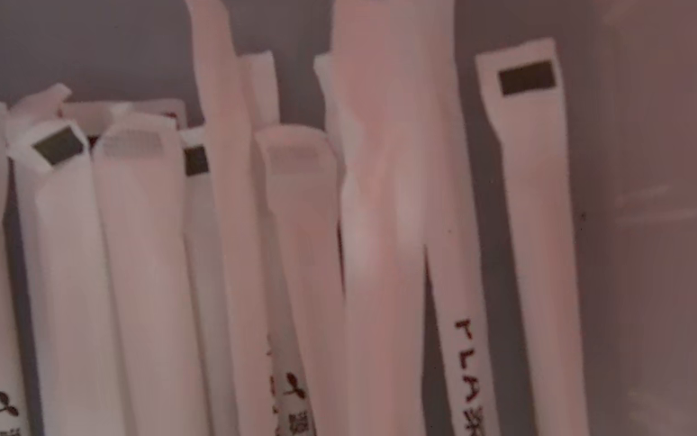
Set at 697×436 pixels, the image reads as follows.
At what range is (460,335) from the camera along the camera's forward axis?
0.350 feet

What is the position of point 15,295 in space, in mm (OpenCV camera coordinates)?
(-64, 15, 119)

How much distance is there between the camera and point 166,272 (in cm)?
11.2

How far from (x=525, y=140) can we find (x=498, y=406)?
0.05 metres

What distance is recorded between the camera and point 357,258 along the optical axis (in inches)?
4.27

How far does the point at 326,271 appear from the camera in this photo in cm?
11.2

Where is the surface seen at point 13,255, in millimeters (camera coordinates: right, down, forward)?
(-64, 8, 119)

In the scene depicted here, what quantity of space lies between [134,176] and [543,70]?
0.245ft

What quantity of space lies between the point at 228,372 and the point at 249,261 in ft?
0.07

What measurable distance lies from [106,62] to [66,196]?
0.091 feet

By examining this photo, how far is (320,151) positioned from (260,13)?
0.095 ft

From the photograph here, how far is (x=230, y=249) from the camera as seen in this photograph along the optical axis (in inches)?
4.36

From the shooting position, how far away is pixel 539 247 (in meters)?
0.11

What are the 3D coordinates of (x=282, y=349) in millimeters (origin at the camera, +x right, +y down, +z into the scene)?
(-12, 23, 112)

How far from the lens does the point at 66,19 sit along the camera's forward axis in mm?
127

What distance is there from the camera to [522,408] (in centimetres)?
11.4

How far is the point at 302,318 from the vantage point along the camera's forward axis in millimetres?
111
